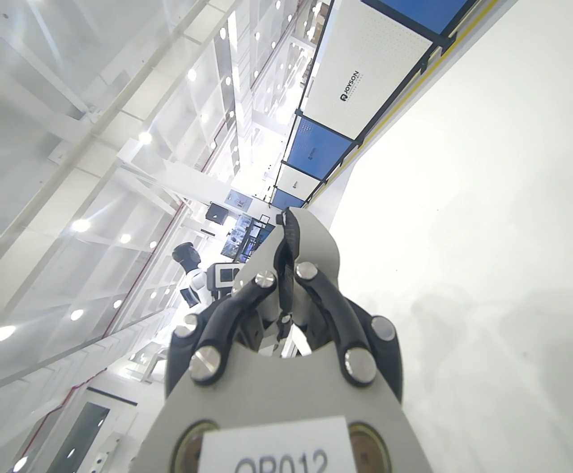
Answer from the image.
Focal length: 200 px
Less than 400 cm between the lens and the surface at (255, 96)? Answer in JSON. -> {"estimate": false}
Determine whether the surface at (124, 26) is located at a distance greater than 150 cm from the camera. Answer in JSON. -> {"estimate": true}
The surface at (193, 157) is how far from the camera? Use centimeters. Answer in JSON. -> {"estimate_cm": 471.4}
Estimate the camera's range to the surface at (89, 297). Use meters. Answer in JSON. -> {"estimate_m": 3.667}
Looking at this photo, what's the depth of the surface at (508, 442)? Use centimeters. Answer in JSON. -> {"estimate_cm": 11.7}
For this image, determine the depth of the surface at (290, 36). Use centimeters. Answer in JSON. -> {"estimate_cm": 548.0}
